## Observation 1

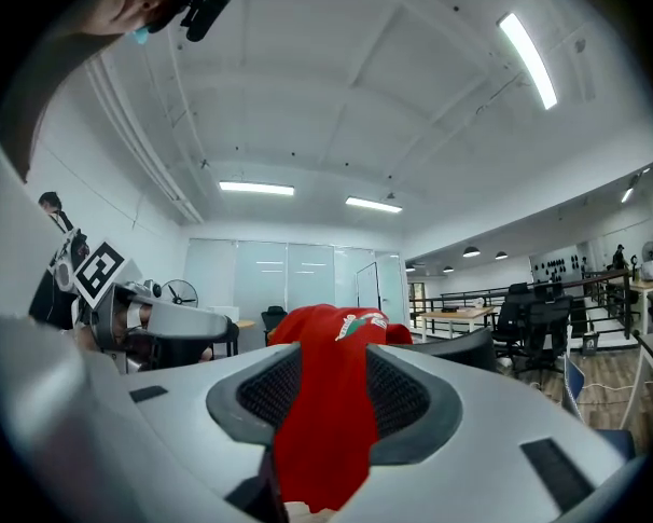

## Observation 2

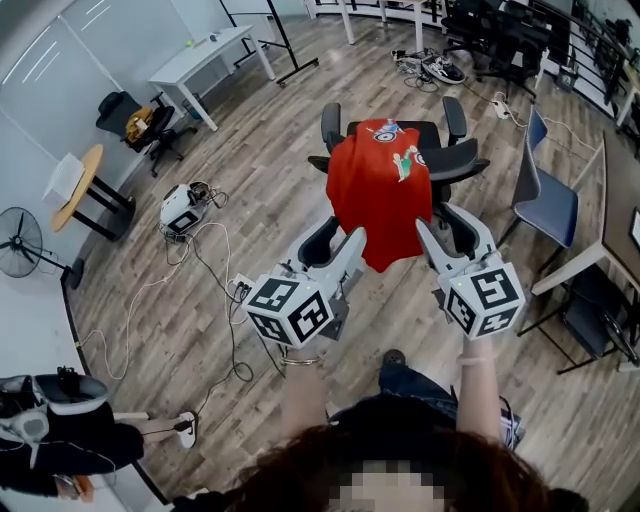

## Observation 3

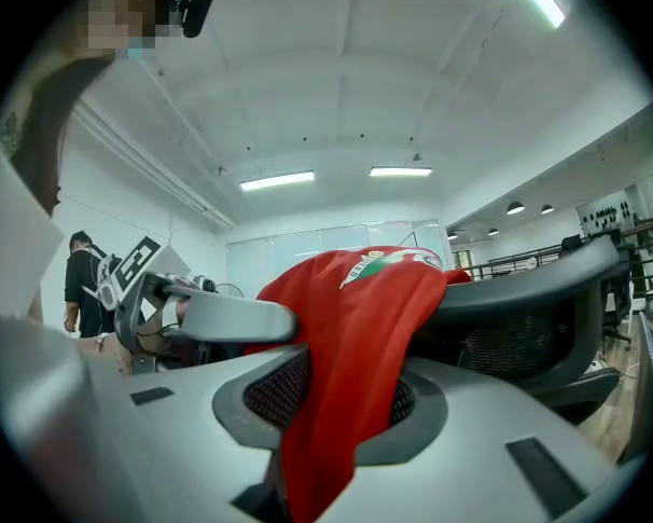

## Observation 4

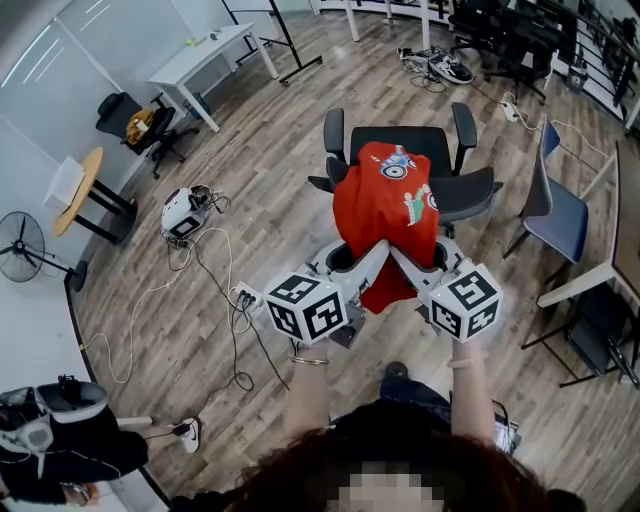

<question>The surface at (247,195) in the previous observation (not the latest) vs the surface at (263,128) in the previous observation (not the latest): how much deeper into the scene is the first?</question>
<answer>roughly 2.7 feet</answer>
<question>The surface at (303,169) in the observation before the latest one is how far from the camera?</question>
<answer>roughly 10.8 feet</answer>
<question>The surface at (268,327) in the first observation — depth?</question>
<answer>roughly 9.5 feet</answer>
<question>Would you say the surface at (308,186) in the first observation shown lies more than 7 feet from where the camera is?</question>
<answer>yes</answer>
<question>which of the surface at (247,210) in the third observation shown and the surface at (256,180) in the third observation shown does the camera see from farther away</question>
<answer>the surface at (247,210) in the third observation shown</answer>
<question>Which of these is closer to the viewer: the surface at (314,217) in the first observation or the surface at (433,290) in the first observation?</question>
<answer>the surface at (314,217) in the first observation</answer>
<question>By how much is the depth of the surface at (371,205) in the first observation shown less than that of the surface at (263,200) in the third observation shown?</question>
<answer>2.4 feet</answer>
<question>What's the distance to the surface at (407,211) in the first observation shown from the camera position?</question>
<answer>roughly 15.1 feet</answer>
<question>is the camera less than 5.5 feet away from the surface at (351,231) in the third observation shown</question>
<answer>no</answer>
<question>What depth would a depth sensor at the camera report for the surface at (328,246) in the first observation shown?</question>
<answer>roughly 13.4 feet</answer>
